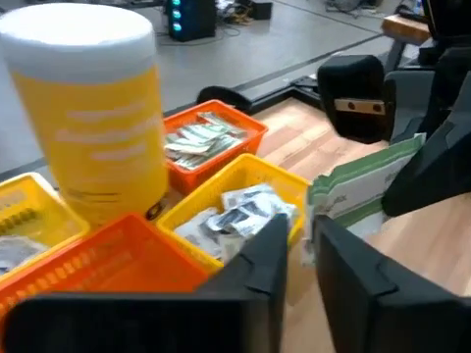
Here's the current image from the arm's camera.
In the photo, does the yellow basket at (249, 171) appear to the left of the hand?
A. Yes
B. No
=> A
In the photo, does the orange basket at (186, 179) appear to the left of the hand?
A. No
B. Yes
=> B
Question for the scene: gripper goes 100mm ahead in its facing direction — is the yellow basket at (249, 171) still beyond it?
A. Yes
B. No
=> A
how far ahead along the gripper direction is the orange basket at (186, 179)
A. 126mm
B. 251mm
=> B
